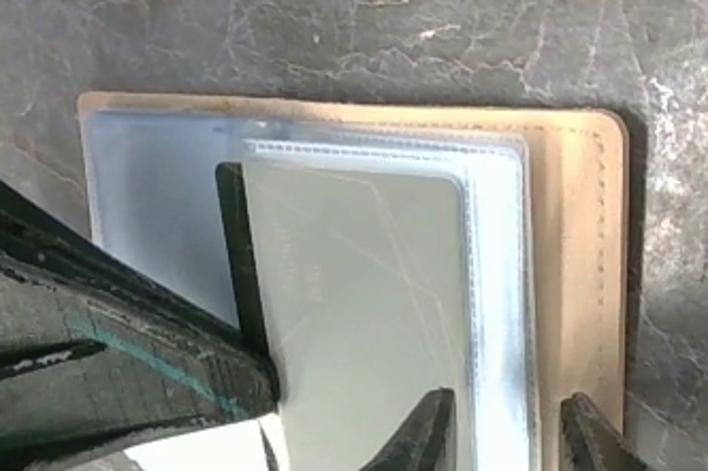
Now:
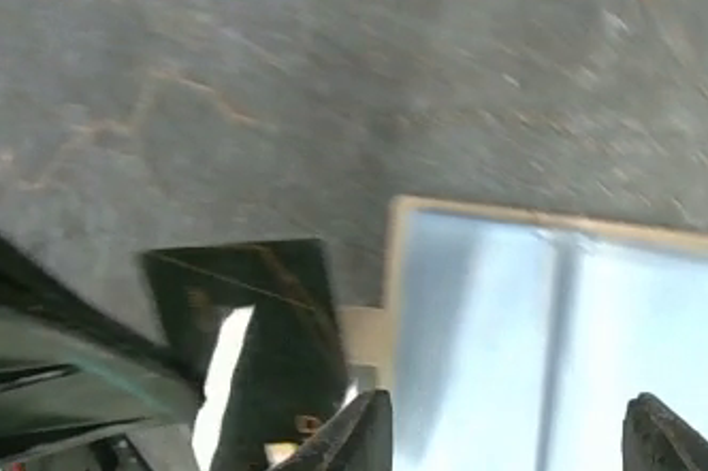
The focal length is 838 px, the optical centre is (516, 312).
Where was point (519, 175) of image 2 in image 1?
[294, 57]
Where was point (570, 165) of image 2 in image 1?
[357, 30]
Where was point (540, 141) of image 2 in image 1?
[313, 0]
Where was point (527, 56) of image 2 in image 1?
out of view
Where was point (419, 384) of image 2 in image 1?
hidden
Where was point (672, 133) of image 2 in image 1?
out of view
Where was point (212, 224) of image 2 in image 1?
out of view
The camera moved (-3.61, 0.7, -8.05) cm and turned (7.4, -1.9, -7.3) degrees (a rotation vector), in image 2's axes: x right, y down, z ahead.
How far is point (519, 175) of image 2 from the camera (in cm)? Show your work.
Same point in image 1: (294, 57)
Lens distortion: small
With the camera's turn undone = (294, 57) rotated by (-7.4, 1.9, 7.3) degrees = (356, 149)
Shift in x = 356 − 519 = -163 px
Pixels from centre = 356 − 516 = -160 px
Depth = (focal length × move right − pixels from centre × move ahead) / shift = (838 × (-3.61) − (-160) × (-8.05)) / (-163) = (-3025.18 − 1288) / (-163) = -4313.18 / (-163) = 26.5 cm
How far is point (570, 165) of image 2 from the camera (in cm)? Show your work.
Same point in image 1: (357, 30)
Lens distortion: small
With the camera's turn undone = (357, 30) rotated by (-7.4, 1.9, 7.3) degrees = (419, 132)
Shift in x = 419 − 570 = -151 px
Pixels from centre = 419 − 516 = -97 px
Depth = (focal length × move right − pixels from centre × move ahead) / shift = (838 × (-3.61) − (-97) × (-8.05)) / (-151) = (-3025.18 − 780.85) / (-151) = -3806.03 / (-151) = 25.2 cm
